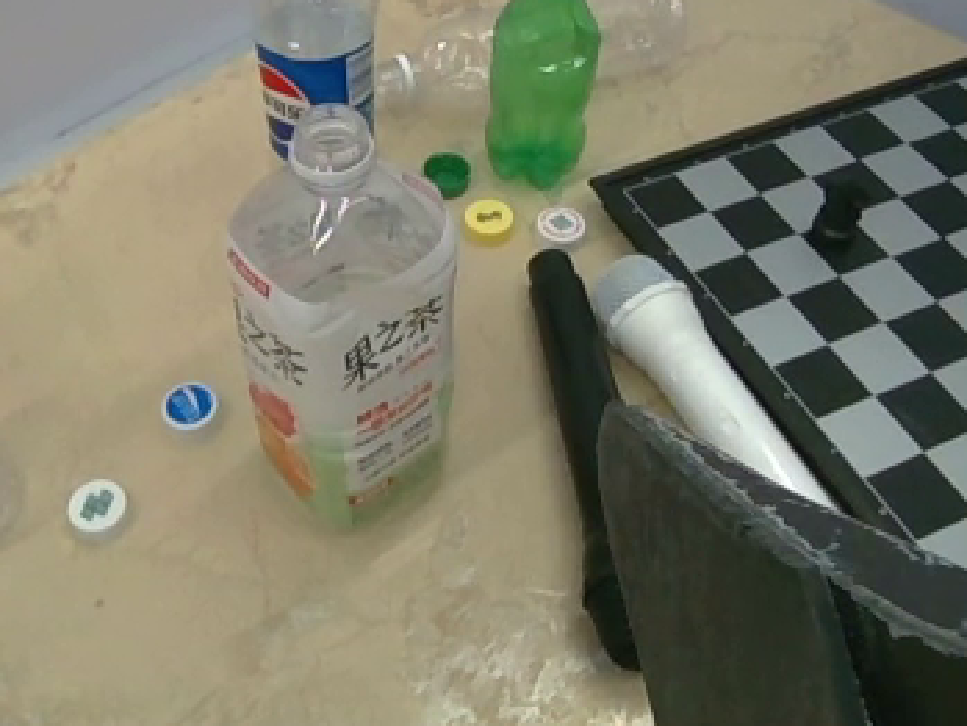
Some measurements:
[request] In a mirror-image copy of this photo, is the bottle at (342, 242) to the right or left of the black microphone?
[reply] right
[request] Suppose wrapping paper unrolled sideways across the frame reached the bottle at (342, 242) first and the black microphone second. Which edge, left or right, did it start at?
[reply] left
